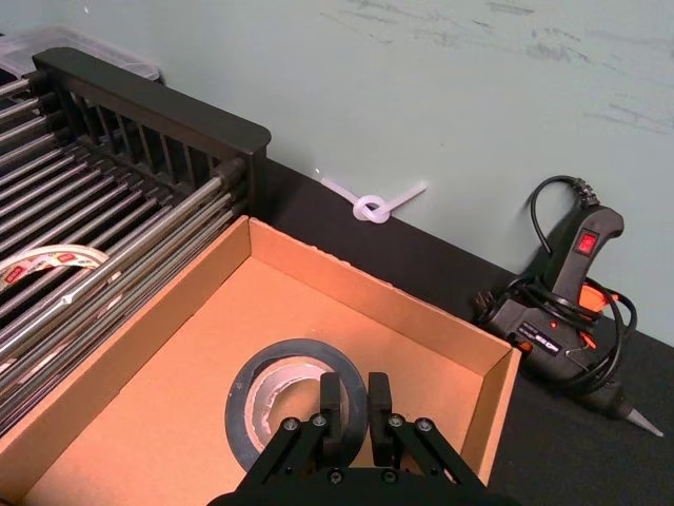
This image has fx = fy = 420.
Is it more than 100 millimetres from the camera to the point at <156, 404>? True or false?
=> True
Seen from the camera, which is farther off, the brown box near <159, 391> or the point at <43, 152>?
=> The point at <43, 152>
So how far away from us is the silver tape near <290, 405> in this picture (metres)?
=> Around 0.245 metres
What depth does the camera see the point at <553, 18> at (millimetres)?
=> Around 217 millimetres
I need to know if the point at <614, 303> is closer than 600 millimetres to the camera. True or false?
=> True
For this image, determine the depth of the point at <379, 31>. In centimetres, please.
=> Around 27.1 centimetres
